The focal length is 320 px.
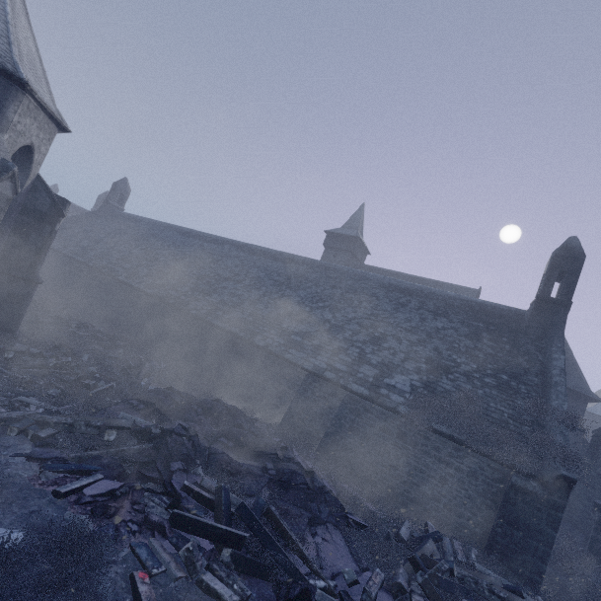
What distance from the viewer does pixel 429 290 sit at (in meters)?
17.7

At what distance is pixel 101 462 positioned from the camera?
6.39 m

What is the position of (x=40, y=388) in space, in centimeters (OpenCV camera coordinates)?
(-673, 228, 817)

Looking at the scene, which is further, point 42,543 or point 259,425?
point 259,425

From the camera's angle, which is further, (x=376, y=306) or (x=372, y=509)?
(x=376, y=306)

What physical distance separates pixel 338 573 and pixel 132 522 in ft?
12.7

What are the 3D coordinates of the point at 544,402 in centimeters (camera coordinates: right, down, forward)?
(836, 349, 1077)

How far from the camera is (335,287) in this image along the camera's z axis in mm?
18525

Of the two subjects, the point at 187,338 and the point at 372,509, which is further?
the point at 187,338

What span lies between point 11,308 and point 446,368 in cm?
1594

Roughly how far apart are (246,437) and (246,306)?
884 cm

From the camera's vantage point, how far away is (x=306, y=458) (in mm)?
10976

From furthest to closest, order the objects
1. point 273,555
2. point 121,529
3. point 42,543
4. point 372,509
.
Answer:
point 372,509 → point 273,555 → point 121,529 → point 42,543

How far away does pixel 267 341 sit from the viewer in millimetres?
14391

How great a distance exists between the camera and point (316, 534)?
258 inches

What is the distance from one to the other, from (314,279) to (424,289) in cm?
644

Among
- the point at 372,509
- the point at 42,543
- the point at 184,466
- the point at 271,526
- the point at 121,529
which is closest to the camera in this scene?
the point at 42,543

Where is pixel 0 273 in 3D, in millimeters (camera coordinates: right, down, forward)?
(-10028, -888, 10583)

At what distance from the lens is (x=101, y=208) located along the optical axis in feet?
119

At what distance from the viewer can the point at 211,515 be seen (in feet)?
20.0

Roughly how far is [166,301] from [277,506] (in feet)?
45.6

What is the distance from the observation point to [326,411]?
39.8ft

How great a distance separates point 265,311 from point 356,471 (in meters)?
8.65
